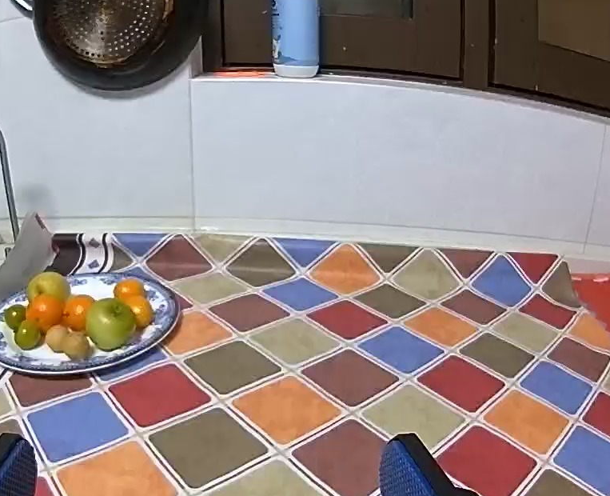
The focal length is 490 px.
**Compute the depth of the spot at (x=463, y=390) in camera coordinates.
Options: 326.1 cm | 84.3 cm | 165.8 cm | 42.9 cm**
42.9 cm

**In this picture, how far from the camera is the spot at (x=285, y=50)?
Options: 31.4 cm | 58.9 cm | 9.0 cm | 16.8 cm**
58.9 cm

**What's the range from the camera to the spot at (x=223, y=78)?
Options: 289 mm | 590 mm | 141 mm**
590 mm

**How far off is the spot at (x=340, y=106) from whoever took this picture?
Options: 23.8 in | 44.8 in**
23.8 in

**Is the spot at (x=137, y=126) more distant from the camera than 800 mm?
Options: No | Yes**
No

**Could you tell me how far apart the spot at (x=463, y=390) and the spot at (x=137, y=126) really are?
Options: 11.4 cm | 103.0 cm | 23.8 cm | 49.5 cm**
49.5 cm

